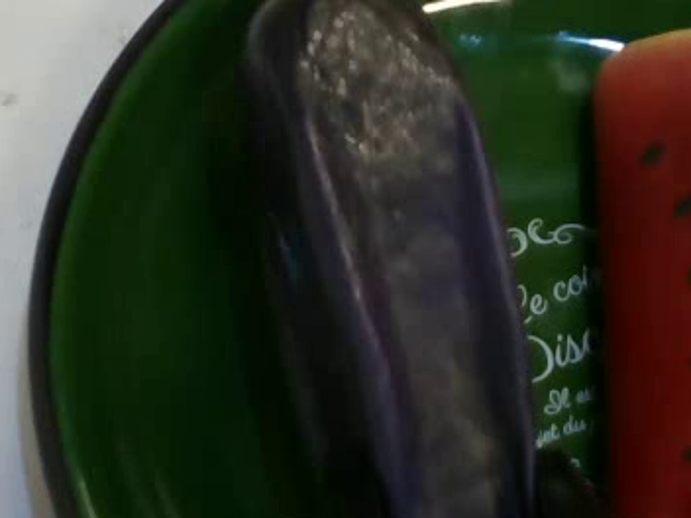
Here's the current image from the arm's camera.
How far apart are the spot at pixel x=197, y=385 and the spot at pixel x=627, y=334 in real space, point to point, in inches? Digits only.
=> 3.5
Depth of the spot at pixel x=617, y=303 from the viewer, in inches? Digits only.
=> 10.2
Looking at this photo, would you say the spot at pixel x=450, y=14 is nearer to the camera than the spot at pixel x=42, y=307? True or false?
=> false
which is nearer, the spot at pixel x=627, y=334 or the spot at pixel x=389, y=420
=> spot at pixel x=389, y=420
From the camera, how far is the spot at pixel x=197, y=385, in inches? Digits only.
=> 9.7
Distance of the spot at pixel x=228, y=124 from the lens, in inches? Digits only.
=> 10.4
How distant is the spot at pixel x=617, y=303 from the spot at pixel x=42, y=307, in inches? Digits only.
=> 4.7
